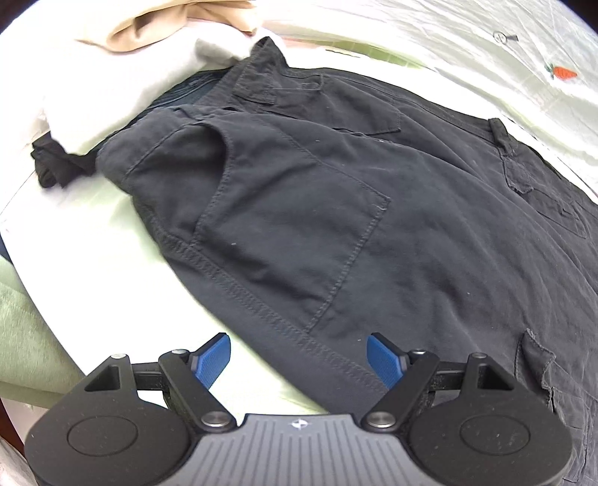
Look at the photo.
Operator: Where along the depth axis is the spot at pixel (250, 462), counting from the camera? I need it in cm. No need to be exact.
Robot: 5
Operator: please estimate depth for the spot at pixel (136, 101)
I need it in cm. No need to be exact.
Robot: 20
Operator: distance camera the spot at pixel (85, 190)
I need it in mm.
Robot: 239
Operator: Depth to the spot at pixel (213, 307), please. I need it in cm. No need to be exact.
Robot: 19
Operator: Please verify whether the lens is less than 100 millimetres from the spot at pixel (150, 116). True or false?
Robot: False.
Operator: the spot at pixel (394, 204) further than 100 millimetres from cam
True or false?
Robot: True.
